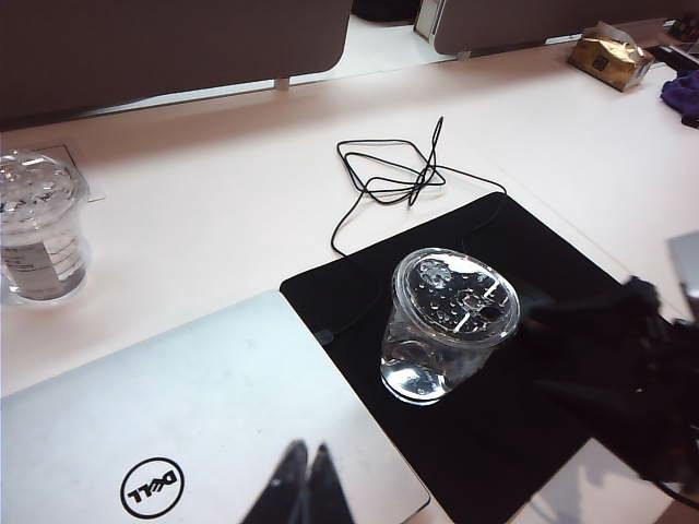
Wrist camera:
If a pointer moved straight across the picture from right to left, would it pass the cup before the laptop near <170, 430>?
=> yes
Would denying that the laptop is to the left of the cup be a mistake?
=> yes
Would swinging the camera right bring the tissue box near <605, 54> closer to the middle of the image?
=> yes
